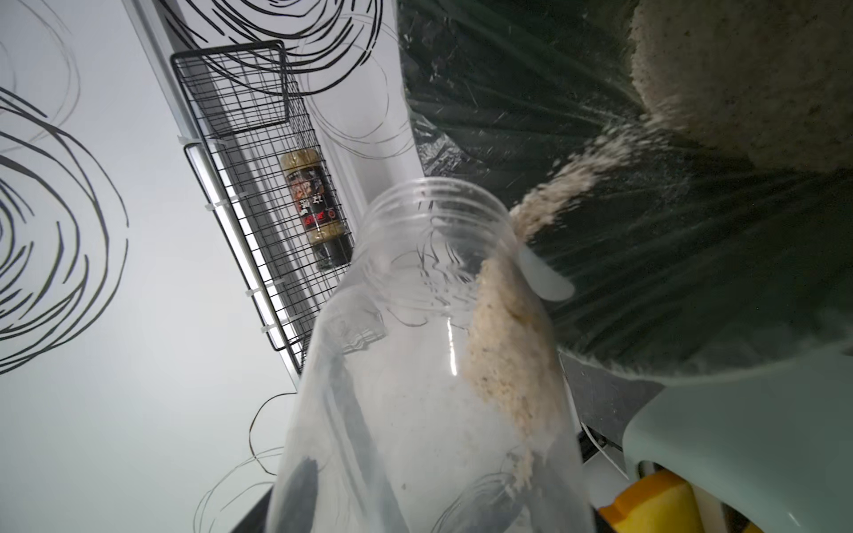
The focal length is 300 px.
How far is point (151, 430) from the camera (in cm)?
37.4
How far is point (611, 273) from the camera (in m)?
0.14
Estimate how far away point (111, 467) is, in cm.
36.2
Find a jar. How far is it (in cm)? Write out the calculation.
Pixel: (318, 208)
Opposite edges: (299, 214), (335, 201)
Span in the image = sqrt((335 - 299)^2 + (214 - 201)^2) = 38 px
True span: about 3.4 cm
Depth = focal length * true span / span in the image = 300 * 3.4 / 38 = 26.8 cm
